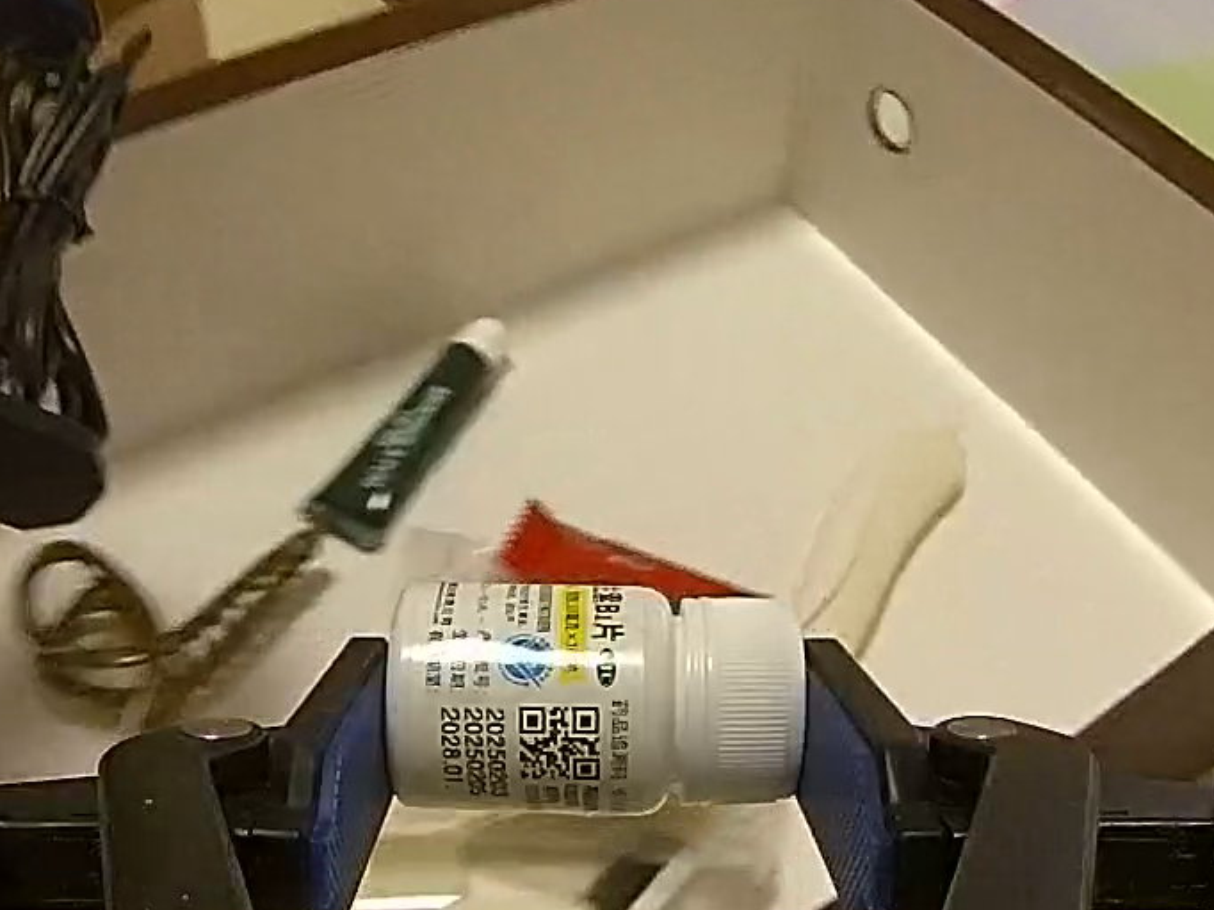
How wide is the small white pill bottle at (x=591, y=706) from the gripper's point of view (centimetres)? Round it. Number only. 2
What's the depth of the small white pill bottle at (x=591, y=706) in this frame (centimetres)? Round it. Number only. 12
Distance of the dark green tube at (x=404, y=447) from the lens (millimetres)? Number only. 351
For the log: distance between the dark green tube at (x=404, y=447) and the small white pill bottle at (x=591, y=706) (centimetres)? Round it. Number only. 24
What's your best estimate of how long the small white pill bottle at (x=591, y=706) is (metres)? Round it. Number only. 0.04
